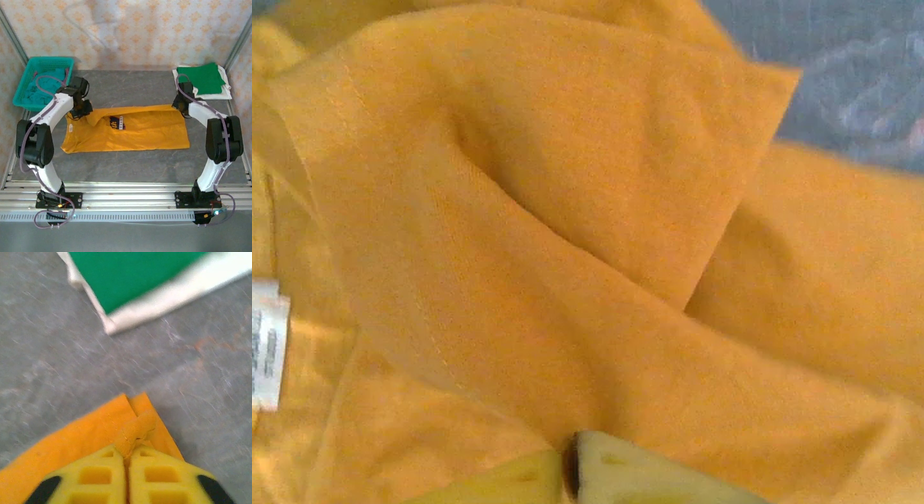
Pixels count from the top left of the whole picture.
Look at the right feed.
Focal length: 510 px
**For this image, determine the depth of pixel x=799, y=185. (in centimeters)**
18.3 centimeters from the camera.

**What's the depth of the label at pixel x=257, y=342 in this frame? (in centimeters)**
Roughly 16.1 centimeters.

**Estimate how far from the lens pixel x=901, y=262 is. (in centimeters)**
The camera is 19.4 centimeters from pixel x=901, y=262.

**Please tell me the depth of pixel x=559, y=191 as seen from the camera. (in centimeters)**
16.1 centimeters.

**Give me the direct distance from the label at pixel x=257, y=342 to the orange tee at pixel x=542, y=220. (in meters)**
Around 0.104 meters.

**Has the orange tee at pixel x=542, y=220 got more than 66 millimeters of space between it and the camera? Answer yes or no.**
Yes

